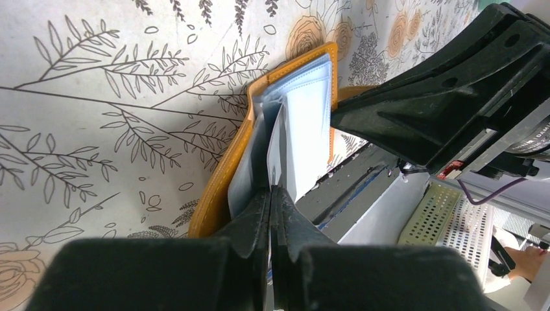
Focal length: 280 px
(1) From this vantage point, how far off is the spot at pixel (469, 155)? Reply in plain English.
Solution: It's about 7.3 inches away.
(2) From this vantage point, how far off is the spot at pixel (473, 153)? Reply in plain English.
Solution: It's about 7.2 inches away.
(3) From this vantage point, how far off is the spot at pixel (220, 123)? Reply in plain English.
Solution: It's about 5.5 inches away.
